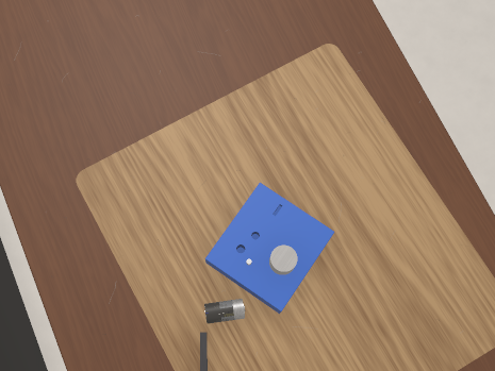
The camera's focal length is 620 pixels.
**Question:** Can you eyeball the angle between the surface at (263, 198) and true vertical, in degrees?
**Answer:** 90 deg

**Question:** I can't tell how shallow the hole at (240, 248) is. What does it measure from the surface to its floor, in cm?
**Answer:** 1.8 cm

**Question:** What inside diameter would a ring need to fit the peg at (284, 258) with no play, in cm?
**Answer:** 3.4 cm

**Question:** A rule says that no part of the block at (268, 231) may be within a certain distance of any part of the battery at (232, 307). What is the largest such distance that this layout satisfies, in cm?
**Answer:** 1.3 cm

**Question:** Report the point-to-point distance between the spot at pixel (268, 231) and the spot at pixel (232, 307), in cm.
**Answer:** 11.0 cm

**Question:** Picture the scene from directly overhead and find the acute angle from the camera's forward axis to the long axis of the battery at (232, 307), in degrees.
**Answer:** 77 deg

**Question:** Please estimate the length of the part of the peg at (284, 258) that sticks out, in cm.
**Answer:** 2.7 cm

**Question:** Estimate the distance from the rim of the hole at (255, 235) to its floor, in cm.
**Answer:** 1.4 cm

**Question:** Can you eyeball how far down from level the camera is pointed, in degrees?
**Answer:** 73 deg

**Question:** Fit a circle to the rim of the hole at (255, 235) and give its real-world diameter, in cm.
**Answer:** 1.1 cm

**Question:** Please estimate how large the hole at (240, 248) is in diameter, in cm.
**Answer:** 1.2 cm

